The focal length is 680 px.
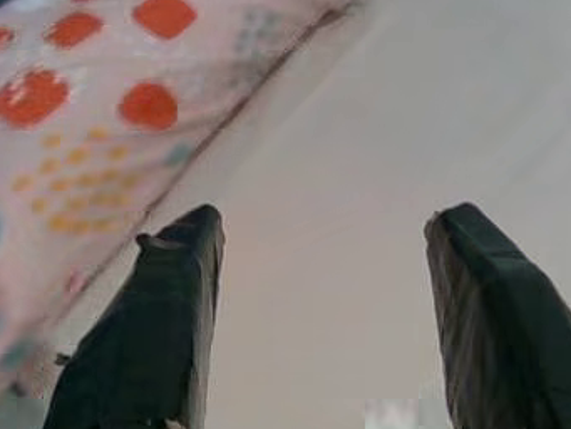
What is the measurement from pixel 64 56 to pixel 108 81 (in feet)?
0.180

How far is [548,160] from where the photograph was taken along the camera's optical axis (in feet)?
1.852

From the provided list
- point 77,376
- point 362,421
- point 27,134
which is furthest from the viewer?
point 27,134

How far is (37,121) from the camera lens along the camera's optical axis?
23.34 inches

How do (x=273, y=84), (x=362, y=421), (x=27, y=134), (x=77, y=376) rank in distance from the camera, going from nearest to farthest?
(x=77, y=376), (x=362, y=421), (x=27, y=134), (x=273, y=84)

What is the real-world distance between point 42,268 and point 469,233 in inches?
20.65

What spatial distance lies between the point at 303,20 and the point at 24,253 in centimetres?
40.4

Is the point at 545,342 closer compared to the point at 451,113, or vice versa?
the point at 545,342

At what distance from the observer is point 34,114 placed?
0.596 metres

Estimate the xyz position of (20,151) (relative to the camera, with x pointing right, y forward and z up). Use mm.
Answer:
(-232, 582, 55)

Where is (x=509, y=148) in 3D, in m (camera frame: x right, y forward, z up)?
(0.191, 0.584, 0.057)

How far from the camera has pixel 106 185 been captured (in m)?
0.602

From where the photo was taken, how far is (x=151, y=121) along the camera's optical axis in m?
0.629

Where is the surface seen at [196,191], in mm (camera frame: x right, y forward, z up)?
(-85, 650, 23)

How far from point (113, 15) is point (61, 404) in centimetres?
64.4

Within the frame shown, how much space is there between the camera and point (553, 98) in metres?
0.618

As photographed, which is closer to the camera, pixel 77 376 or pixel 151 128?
pixel 77 376

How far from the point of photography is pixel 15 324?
55.6cm

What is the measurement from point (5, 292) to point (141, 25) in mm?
284

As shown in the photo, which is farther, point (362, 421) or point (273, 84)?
point (273, 84)

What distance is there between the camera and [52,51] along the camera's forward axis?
0.636m

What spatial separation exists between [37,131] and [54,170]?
4.1cm

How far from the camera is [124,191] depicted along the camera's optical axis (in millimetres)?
615
